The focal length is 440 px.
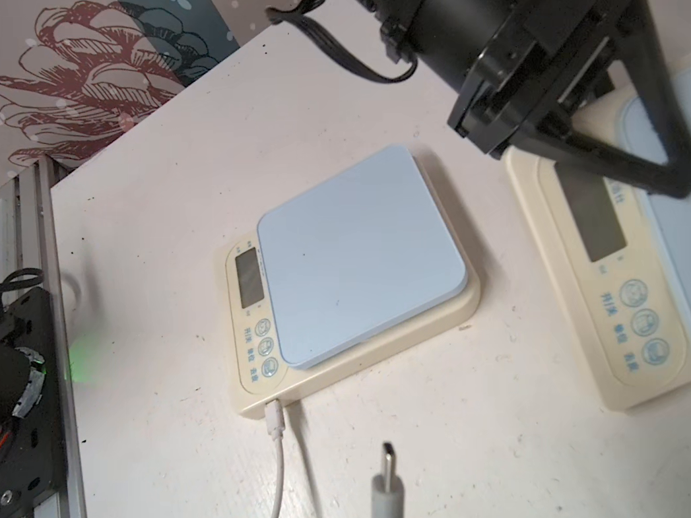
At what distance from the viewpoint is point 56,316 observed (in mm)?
434

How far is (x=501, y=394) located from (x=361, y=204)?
0.484 feet

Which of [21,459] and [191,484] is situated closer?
[191,484]

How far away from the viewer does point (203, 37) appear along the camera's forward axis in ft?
1.936

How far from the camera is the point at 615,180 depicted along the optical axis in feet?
0.633

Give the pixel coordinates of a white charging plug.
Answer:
(387, 490)

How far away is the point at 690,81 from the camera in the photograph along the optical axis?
0.611 feet

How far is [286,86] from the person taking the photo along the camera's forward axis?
1.555ft

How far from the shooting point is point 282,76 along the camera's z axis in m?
0.484

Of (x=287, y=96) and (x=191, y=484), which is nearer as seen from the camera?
(x=191, y=484)

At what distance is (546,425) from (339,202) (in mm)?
189

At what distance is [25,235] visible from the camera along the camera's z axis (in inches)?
20.62

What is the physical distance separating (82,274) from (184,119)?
18.6 centimetres

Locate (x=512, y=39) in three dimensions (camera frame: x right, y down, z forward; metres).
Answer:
(0.060, -0.072, 0.161)

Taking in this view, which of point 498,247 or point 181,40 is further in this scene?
point 181,40

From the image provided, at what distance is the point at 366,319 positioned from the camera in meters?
0.262

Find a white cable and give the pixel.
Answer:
(280, 468)

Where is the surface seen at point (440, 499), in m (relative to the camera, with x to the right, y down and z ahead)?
(0.052, 0.122, 0.228)

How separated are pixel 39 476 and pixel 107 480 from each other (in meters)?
0.055
